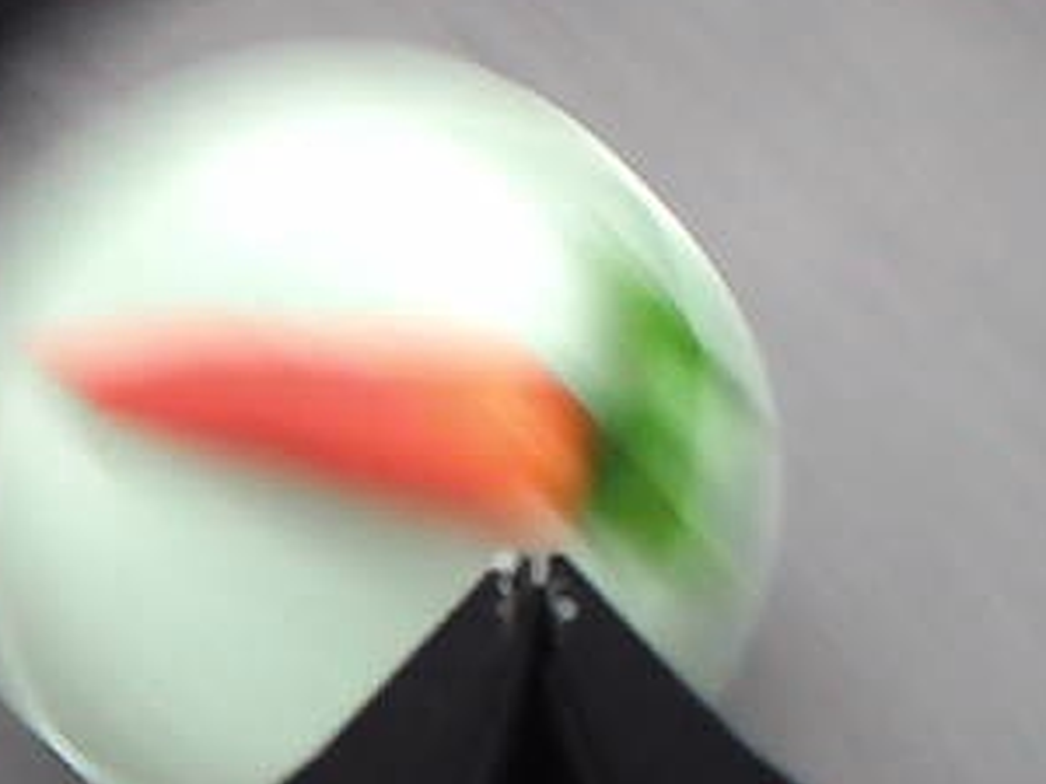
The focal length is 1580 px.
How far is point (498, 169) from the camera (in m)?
0.43
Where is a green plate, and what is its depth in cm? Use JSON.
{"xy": [176, 610], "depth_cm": 39.9}
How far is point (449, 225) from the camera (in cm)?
43.8
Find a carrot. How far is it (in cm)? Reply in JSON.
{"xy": [449, 425], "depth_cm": 38.6}
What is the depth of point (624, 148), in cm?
45.3
